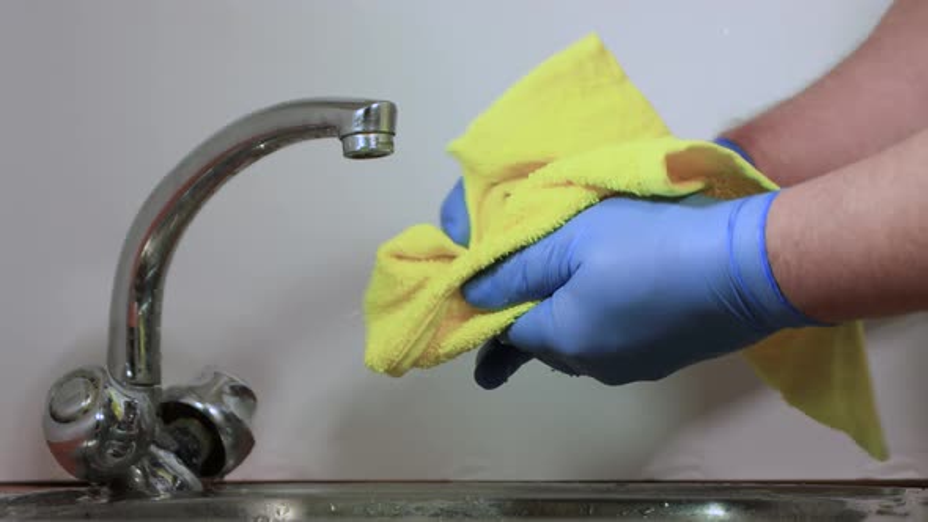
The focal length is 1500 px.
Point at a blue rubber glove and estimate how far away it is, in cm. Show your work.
Position in the image: (631, 288)
Endpoints: (467, 301), (769, 272)
Size in the image = sqrt((769 - 467)^2 + (301 - 272)^2) = 303 px
Physical size: about 15.2 cm
Depth = focal length * physical size / size in the image = 1500 * 15.2 / 303 = 75.2 cm
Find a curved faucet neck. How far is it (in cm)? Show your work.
Position in the image: (192, 197)
Endpoints: (107, 367), (327, 99)
Size in the image = sqrt((327 - 107)^2 + (367 - 99)^2) = 347 px
Physical size: about 19.2 cm
Depth = focal length * physical size / size in the image = 1500 * 19.2 / 347 = 83.0 cm
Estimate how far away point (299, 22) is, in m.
0.946
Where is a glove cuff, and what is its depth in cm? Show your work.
Position in the image: (758, 268)
Endpoints: (740, 200), (777, 329)
Size in the image = sqrt((777 - 740)^2 + (329 - 200)^2) = 134 px
Physical size: about 6.5 cm
Depth = focal length * physical size / size in the image = 1500 * 6.5 / 134 = 72.8 cm
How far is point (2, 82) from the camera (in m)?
0.964
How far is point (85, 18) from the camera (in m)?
0.957
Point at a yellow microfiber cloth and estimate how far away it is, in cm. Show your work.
Position in the image: (549, 186)
Endpoints: (464, 191), (861, 327)
Size in the image = sqrt((861 - 464)^2 + (327 - 191)^2) = 420 px
Physical size: about 22.7 cm
Depth = focal length * physical size / size in the image = 1500 * 22.7 / 420 = 81.1 cm
